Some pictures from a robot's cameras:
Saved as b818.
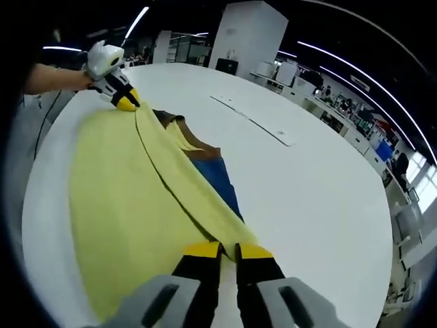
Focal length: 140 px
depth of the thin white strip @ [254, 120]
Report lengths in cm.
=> About 34.5 cm
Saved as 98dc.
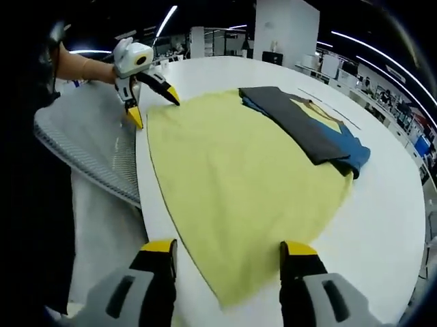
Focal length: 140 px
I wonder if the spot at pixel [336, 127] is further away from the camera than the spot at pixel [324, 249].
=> Yes
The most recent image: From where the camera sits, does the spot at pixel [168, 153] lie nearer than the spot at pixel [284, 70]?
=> Yes
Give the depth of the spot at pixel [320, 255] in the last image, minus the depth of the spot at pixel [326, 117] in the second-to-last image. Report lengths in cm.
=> -337.6 cm
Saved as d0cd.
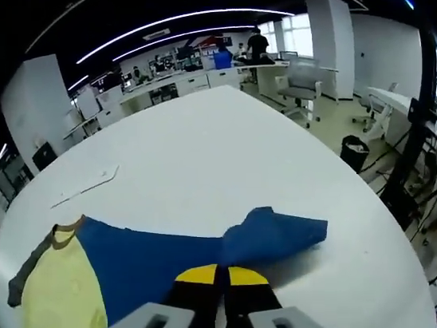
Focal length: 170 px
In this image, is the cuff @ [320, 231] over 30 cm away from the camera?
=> No
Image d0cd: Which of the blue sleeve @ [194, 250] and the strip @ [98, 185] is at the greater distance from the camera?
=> The strip
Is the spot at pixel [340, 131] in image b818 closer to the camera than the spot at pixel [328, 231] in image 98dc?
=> No
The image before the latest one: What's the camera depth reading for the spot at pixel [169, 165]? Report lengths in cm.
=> About 17.6 cm
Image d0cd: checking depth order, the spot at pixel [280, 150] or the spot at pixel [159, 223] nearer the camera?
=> The spot at pixel [159, 223]
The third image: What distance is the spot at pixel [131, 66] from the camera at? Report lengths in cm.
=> About 479.6 cm
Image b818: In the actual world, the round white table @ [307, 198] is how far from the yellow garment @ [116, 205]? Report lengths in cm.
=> About 25.5 cm
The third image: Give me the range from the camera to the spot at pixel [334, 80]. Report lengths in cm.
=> About 254.7 cm
